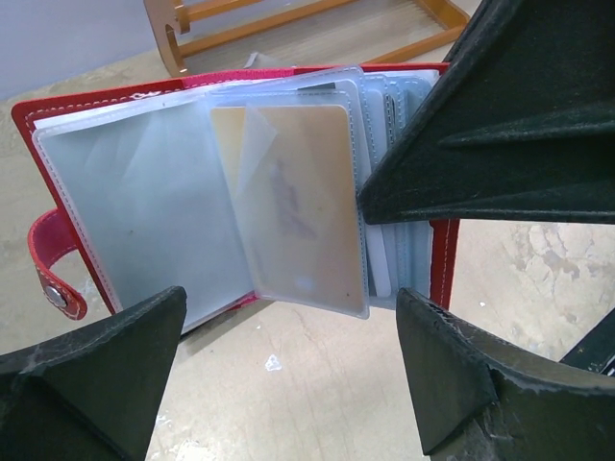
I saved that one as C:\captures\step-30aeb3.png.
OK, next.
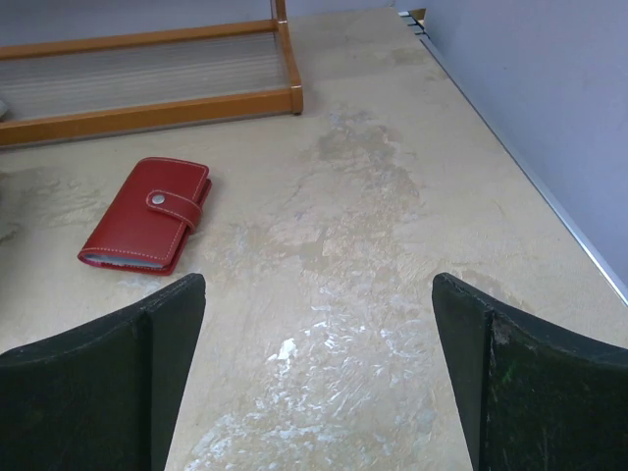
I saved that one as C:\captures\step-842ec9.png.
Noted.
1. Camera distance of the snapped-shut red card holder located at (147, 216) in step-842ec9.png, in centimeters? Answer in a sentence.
The image puts the snapped-shut red card holder located at (147, 216) in step-842ec9.png at a depth of 30.2 cm.
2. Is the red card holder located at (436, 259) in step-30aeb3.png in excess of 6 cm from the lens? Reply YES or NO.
YES
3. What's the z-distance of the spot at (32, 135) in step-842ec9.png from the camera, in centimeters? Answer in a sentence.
The distance from the camera to the spot at (32, 135) in step-842ec9.png is 37.9 cm.
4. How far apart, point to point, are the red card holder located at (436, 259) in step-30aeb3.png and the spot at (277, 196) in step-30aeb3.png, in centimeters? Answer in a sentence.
A string stretched from the red card holder located at (436, 259) in step-30aeb3.png to the spot at (277, 196) in step-30aeb3.png would measure 6.4 cm.
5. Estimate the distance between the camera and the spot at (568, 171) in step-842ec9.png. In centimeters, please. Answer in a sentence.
In camera coordinates, the spot at (568, 171) in step-842ec9.png has a depth of 36.2 cm.
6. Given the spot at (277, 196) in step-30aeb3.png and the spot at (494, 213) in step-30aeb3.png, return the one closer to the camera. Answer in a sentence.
Of the spot at (277, 196) in step-30aeb3.png and the spot at (494, 213) in step-30aeb3.png, nearest the camera position is the spot at (494, 213) in step-30aeb3.png.
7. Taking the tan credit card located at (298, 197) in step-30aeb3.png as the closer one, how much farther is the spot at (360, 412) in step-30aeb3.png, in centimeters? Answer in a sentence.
Taking the tan credit card located at (298, 197) in step-30aeb3.png as the reference, the spot at (360, 412) in step-30aeb3.png is farther away by 24.2 cm.
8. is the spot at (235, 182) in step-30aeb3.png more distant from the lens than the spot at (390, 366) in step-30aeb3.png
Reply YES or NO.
NO
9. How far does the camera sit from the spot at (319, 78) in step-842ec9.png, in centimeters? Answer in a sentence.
The image puts the spot at (319, 78) in step-842ec9.png at a depth of 44.4 cm.
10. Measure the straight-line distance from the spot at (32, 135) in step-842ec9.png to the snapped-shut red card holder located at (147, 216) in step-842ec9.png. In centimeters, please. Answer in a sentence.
The Euclidean distance from the spot at (32, 135) in step-842ec9.png to the snapped-shut red card holder located at (147, 216) in step-842ec9.png measures 19.0 cm.
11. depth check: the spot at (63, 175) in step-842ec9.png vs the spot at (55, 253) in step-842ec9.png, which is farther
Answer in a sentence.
Of the pair the spot at (63, 175) in step-842ec9.png and the spot at (55, 253) in step-842ec9.png, the one farther out is the spot at (63, 175) in step-842ec9.png.
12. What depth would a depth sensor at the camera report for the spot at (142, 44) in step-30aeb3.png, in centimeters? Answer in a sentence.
The camera's distance to the spot at (142, 44) in step-30aeb3.png comes out to 58.5 cm.
